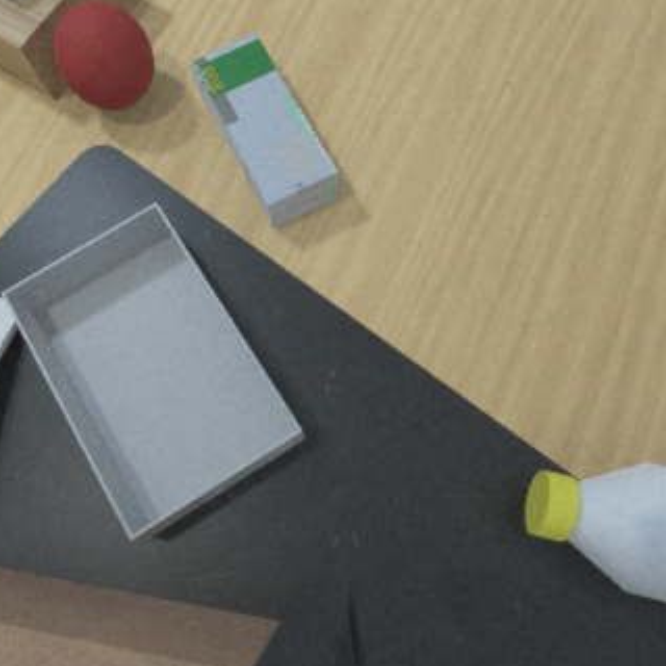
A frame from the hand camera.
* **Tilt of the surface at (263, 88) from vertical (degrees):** 90
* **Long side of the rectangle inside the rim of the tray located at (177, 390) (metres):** 0.149
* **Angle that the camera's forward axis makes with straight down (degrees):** 19
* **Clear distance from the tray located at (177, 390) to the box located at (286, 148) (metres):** 0.051
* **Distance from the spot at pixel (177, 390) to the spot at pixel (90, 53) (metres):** 0.194
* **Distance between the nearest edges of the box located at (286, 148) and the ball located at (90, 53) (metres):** 0.022
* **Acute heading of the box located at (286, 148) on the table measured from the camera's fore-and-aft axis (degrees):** 26
